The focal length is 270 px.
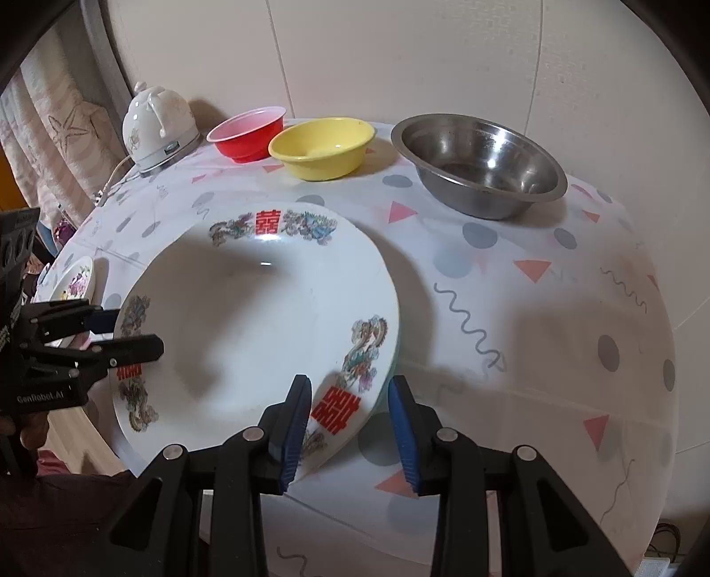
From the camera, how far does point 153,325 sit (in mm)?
163

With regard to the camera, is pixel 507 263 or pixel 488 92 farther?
pixel 488 92

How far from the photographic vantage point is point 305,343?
161 mm

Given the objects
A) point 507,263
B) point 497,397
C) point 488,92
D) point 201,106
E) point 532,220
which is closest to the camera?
point 497,397

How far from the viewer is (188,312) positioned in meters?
0.179

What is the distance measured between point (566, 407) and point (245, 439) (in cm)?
18.7

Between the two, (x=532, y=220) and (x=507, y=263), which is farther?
(x=532, y=220)

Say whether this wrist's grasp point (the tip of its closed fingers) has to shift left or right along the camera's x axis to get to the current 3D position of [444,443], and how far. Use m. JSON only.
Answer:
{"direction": "right", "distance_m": 0.027}

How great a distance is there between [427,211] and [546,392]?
0.177 m

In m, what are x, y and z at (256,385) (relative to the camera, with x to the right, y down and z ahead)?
(-0.055, 0.045, 0.151)

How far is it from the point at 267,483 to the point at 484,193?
212 mm

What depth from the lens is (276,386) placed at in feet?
0.490

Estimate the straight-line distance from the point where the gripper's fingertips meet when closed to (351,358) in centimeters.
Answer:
1.3

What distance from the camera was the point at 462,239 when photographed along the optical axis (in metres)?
0.207

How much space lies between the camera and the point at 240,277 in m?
0.193

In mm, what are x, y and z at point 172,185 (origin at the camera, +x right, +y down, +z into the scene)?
(-273, -191, 324)

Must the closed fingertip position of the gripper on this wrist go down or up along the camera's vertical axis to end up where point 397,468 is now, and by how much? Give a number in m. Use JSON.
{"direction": "down", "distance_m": 0.051}

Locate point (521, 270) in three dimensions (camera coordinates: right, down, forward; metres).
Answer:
(0.137, -0.031, 0.187)

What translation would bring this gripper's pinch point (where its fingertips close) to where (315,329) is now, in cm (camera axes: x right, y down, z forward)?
(-2.2, -2.4, 3.4)

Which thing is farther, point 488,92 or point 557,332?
point 488,92

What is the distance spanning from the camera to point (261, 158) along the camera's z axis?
1.046ft

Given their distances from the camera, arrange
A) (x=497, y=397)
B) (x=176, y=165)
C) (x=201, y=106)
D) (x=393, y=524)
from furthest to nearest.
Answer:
1. (x=201, y=106)
2. (x=176, y=165)
3. (x=497, y=397)
4. (x=393, y=524)

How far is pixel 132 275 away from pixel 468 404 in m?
0.336

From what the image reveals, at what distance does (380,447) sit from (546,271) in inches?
7.42

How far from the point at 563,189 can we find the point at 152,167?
0.621m

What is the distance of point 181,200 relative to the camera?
0.292 metres

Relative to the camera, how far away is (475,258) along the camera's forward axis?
19.7 cm
